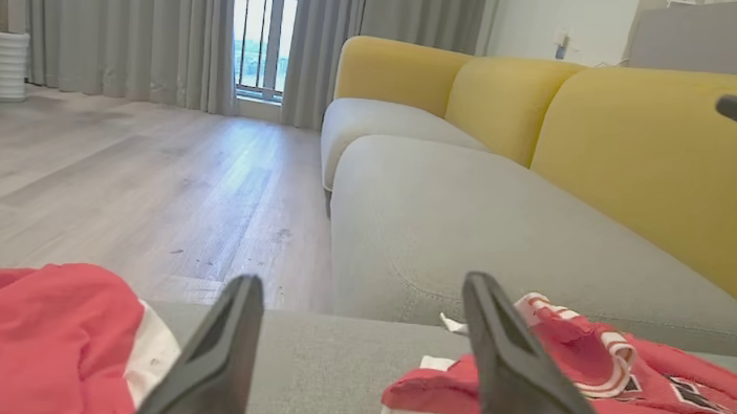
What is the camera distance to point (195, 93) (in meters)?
3.545

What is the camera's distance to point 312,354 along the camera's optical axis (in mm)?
354

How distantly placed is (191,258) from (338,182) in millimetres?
452

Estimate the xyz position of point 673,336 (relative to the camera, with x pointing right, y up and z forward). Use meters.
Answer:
(0.383, -0.163, 0.631)

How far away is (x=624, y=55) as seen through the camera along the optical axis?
1.811 meters

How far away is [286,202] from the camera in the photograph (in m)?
1.937

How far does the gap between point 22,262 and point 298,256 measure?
675mm

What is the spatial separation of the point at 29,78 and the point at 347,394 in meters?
3.943

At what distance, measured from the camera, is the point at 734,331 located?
25.90 inches

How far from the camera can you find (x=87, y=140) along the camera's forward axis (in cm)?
229.2

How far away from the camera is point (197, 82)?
11.568 feet

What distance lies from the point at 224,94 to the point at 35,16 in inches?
50.26

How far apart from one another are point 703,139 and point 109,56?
3.515 metres

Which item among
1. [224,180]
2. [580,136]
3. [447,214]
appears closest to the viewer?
[447,214]

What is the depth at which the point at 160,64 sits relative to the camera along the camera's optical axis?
3.475 m

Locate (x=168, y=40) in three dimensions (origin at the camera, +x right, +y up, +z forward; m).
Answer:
(-1.323, 1.101, 3.447)

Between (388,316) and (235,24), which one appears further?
(235,24)

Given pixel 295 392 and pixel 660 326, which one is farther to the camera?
pixel 660 326

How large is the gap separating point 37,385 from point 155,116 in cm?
314.1

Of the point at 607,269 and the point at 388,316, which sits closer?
the point at 388,316

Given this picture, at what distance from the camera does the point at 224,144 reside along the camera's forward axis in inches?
106.84

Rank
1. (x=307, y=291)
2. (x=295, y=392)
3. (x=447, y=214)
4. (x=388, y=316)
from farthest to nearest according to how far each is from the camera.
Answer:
(x=307, y=291)
(x=447, y=214)
(x=388, y=316)
(x=295, y=392)

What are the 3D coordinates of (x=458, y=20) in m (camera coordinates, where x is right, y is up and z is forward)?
(0.609, 1.254, 3.568)
